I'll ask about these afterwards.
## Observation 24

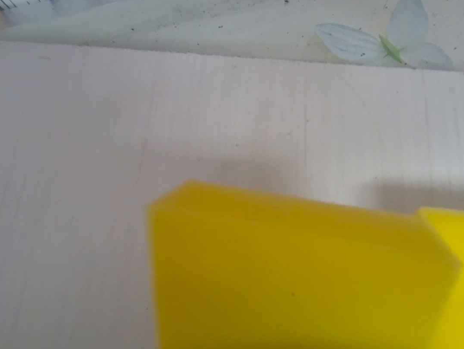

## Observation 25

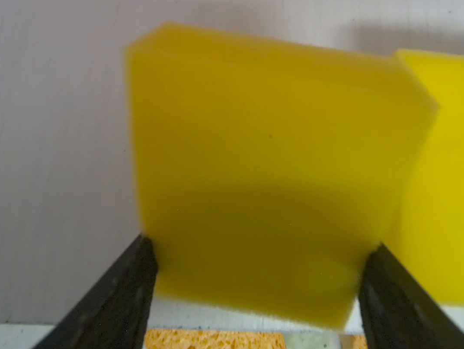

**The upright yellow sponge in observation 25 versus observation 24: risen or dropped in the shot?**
risen

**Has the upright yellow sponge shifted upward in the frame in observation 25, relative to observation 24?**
yes

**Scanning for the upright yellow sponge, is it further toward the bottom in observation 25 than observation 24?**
no

